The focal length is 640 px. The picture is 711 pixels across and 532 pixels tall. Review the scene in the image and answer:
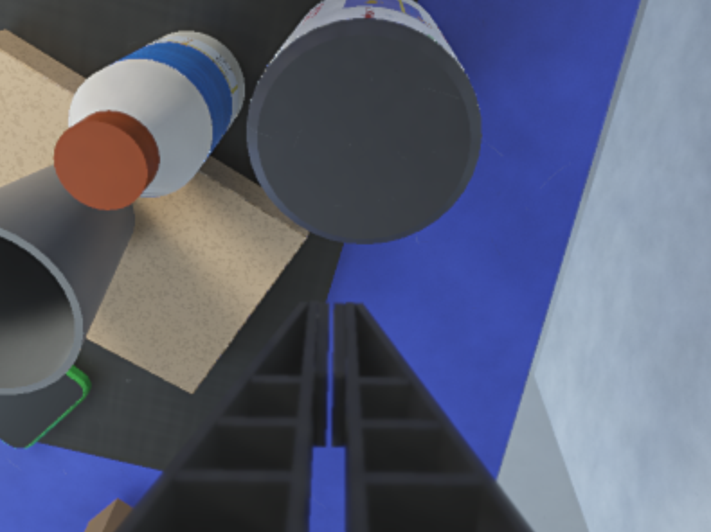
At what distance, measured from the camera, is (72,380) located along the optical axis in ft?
1.230

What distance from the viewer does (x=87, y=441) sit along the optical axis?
40.9cm

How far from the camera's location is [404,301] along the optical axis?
0.354 metres

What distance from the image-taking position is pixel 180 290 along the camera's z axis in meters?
0.325

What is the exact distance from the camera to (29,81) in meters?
0.274

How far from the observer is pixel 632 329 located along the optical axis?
835 mm

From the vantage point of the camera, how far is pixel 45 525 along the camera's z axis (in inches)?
17.81

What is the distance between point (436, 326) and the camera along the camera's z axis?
14.24 inches
